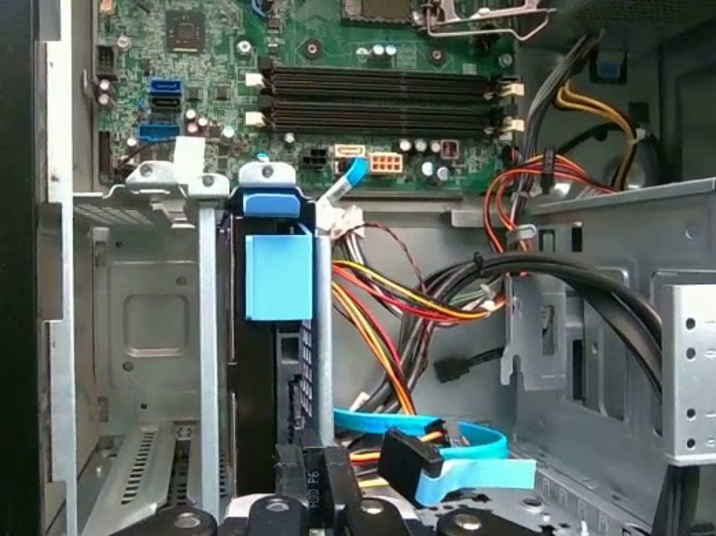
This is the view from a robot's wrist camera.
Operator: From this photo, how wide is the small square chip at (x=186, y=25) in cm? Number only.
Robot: 2.2
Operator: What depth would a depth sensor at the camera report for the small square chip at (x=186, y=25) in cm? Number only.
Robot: 29.9
